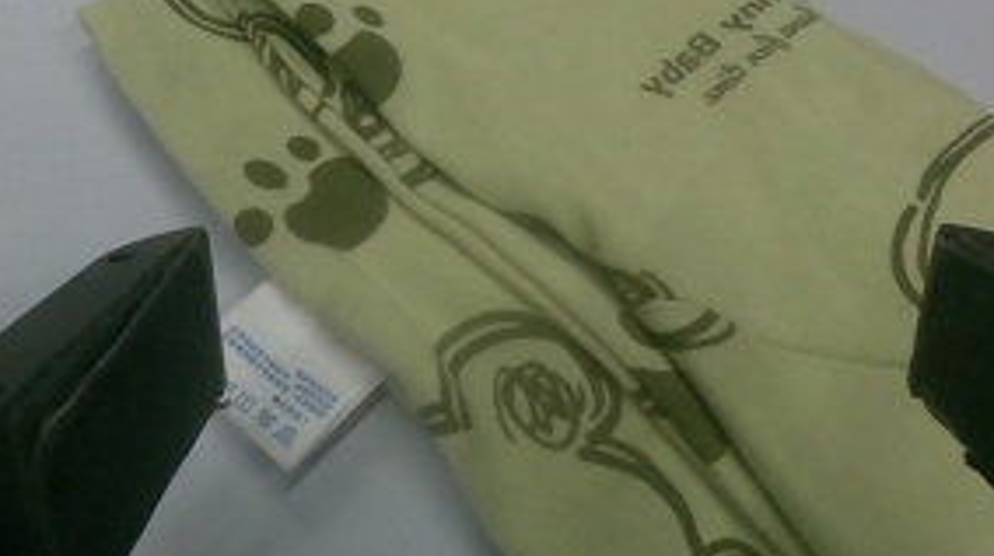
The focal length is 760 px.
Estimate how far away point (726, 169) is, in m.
0.145
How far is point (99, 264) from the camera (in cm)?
8.1
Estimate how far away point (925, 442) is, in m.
0.121
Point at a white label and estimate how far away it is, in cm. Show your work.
Position in the image: (288, 396)
Edge pixels: (240, 424), (323, 329)
Span in the image = √((323 - 240)² + (424 - 329)²) = 126 px
Actual span ≈ 2.0 cm
Distance from the camera = focal length × actual span / span in the image = 760 × 2.0 / 126 = 12.1 cm
